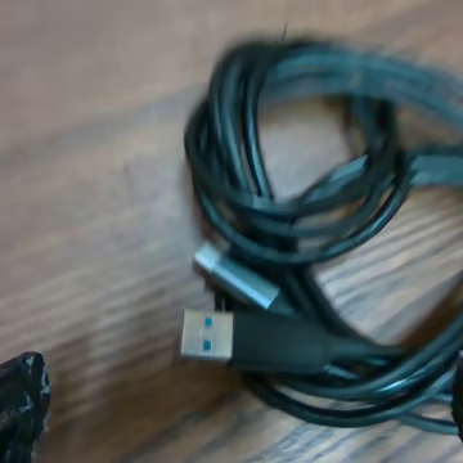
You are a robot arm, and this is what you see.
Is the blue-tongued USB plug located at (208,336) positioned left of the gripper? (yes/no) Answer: Yes
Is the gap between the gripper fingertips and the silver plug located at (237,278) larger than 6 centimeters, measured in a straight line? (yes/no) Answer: No
